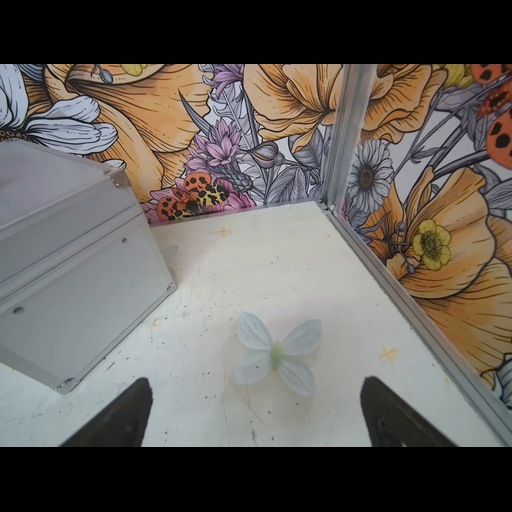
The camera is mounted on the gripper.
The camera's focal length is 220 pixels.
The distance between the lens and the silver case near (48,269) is 18 cm.
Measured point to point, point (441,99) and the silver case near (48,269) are 44 cm apart.
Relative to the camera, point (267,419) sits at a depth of 20 cm.
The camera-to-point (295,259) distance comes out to 35 cm.
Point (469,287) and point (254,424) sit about 29 cm from each other.
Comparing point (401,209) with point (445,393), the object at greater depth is point (401,209).
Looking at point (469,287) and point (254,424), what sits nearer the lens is point (254,424).
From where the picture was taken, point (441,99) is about 27 cm away.
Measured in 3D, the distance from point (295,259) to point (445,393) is 23 cm.
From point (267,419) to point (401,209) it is 34 cm.
